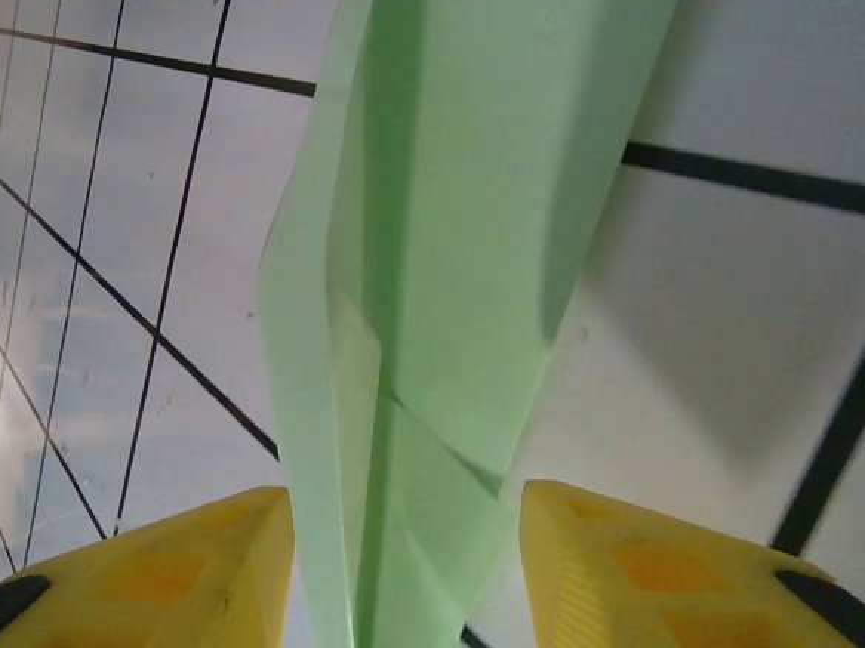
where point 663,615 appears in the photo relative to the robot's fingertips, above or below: below
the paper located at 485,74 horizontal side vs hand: right
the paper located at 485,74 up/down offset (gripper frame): up by 6.0 cm
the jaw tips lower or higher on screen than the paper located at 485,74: lower
